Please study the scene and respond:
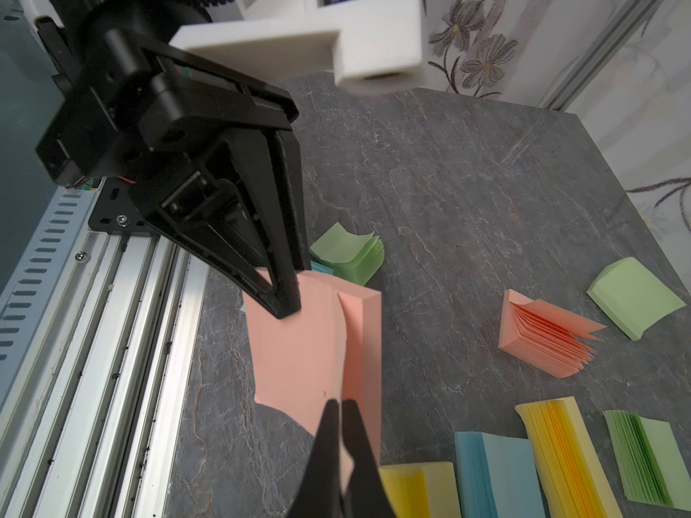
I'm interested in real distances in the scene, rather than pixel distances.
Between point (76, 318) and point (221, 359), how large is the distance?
0.469 ft

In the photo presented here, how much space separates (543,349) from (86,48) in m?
0.43

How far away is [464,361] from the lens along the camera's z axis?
13.51 inches

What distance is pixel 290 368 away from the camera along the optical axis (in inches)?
6.13

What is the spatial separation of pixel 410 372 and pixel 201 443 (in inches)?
8.36

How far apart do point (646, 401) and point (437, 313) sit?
0.896 feet

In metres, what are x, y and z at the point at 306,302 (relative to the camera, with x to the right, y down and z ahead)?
(-0.019, 0.019, 0.141)

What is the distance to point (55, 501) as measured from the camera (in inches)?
8.75

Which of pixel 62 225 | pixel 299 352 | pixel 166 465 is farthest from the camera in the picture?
pixel 62 225

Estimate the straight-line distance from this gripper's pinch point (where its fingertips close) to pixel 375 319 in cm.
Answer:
4.1

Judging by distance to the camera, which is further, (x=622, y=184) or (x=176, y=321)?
(x=622, y=184)

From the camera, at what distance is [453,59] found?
0.59 meters

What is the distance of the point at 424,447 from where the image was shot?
0.964 feet

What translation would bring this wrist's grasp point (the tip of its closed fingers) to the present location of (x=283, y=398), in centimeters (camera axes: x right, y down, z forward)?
(-3.3, 2.4, 6.9)

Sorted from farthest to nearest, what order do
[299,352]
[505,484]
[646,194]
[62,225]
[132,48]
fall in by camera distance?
[646,194] > [62,225] > [505,484] > [299,352] > [132,48]

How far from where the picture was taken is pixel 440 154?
0.50m

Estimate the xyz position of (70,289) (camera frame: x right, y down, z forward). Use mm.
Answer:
(-275, 29, 285)

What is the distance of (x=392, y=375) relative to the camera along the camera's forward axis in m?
0.32

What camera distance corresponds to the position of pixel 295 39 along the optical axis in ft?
0.34

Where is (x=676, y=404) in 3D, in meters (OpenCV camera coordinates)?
(0.410, 0.169, 0.376)

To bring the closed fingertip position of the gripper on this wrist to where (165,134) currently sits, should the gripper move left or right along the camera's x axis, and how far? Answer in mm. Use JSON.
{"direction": "left", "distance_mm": 61}

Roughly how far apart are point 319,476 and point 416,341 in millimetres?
292

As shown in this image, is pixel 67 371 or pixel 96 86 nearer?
pixel 96 86

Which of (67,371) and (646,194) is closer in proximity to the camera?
(67,371)

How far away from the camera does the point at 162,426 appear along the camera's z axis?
0.26 metres

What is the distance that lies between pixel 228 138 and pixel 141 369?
0.26m

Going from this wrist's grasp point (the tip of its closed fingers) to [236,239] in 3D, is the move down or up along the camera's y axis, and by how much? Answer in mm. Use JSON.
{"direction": "up", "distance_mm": 58}
